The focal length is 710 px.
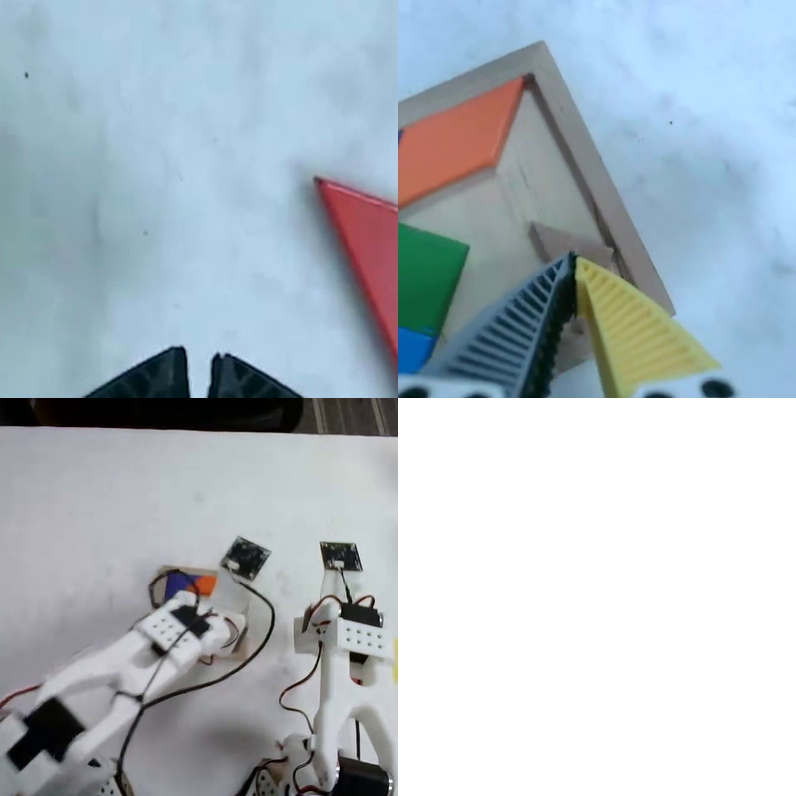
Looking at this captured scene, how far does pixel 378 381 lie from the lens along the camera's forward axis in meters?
0.151

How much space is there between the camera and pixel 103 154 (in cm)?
14.6

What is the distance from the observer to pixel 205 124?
145mm

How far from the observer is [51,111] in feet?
0.477

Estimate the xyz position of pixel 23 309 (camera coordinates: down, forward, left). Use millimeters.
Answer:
(24, 152, 37)

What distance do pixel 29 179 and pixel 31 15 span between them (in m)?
0.032

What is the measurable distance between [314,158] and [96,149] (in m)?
0.044

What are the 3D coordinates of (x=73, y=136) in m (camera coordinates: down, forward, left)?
(-0.012, 0.146, 0.025)

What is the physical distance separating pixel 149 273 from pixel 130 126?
0.100 ft

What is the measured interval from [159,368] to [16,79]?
0.064 m

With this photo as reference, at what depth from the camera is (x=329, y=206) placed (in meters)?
0.140

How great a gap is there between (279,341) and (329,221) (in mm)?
28

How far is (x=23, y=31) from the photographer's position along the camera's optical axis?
0.143 metres

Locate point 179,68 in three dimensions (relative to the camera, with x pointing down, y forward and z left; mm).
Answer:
(-25, 143, 4)

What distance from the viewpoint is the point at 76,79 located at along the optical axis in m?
0.144

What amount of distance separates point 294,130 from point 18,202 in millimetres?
58

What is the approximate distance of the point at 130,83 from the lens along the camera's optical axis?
144mm

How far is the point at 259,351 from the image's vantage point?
151 millimetres
